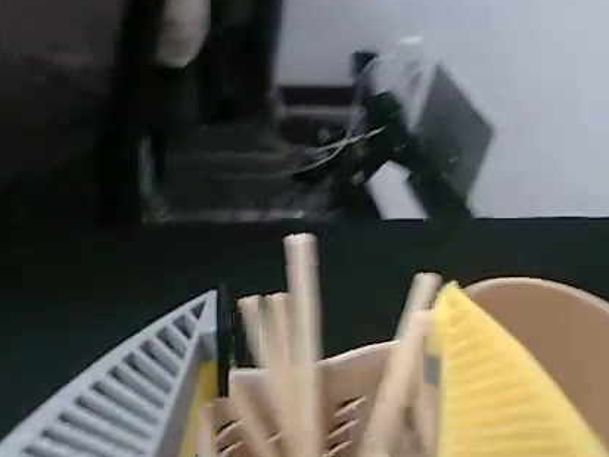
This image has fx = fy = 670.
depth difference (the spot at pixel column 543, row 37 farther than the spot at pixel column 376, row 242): 75.2 centimeters.
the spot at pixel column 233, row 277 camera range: 48.4 centimeters.
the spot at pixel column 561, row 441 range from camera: 9.3 centimeters.
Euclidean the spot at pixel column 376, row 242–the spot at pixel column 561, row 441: 44.3 centimeters.
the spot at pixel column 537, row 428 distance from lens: 9.6 centimeters.
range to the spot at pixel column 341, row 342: 45.6 centimeters.
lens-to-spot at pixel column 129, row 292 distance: 45.7 centimeters.
